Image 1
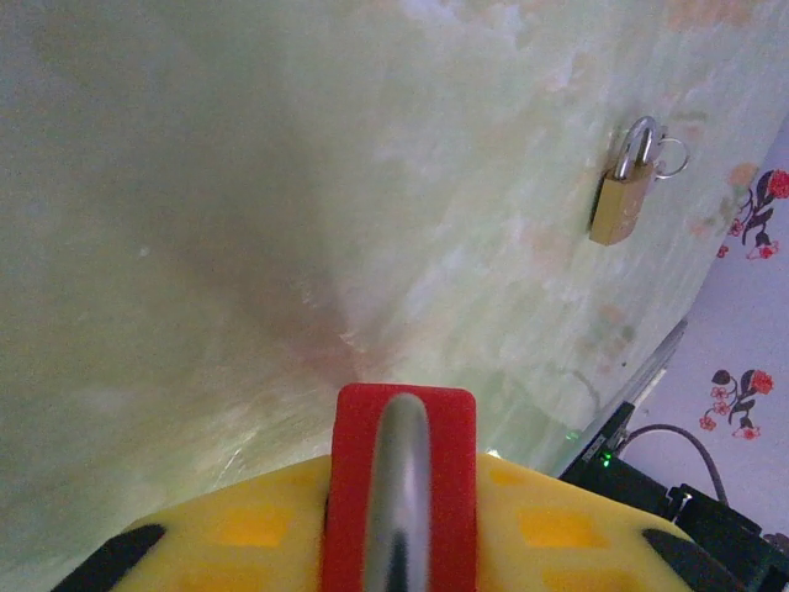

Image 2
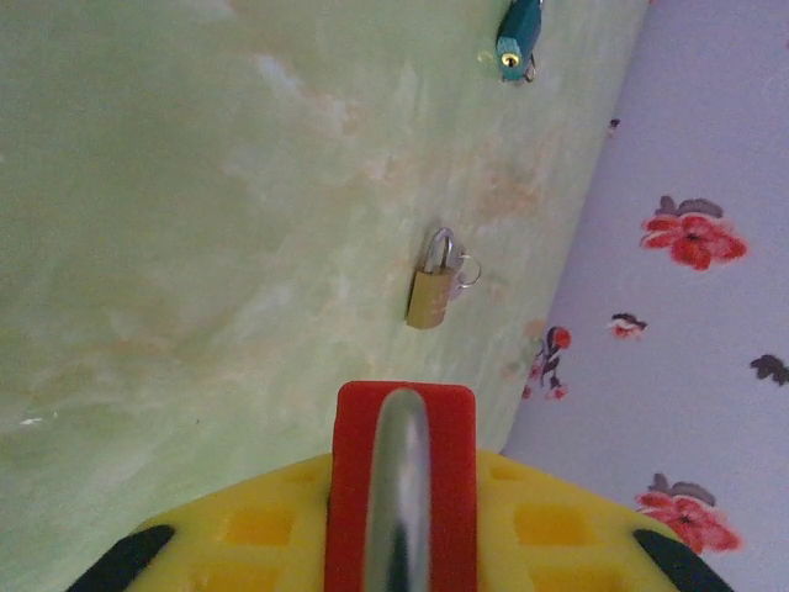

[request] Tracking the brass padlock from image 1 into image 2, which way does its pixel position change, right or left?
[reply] left
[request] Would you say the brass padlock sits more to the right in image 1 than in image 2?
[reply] yes
